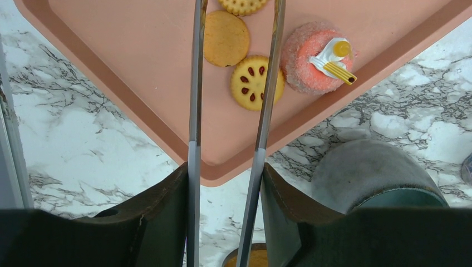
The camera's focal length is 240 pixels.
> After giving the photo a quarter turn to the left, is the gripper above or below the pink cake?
below
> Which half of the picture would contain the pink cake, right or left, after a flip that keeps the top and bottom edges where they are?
left
